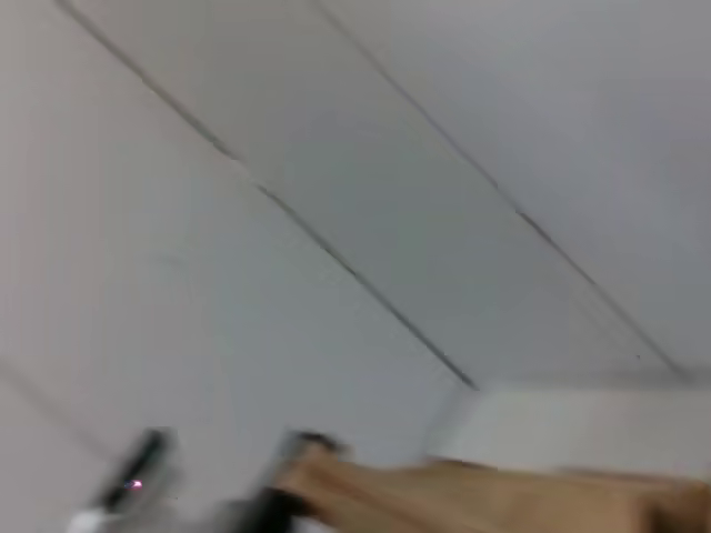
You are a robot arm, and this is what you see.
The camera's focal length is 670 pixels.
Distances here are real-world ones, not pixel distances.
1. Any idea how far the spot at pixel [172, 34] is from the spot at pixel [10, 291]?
~385 millimetres
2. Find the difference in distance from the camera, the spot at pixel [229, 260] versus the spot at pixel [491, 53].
~302 millimetres
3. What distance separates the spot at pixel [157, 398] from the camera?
~876 millimetres
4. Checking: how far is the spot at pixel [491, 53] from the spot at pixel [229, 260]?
~471 millimetres
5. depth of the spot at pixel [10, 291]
~839 millimetres
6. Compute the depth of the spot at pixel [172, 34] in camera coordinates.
~883 millimetres
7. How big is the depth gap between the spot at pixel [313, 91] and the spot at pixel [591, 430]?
~114 millimetres
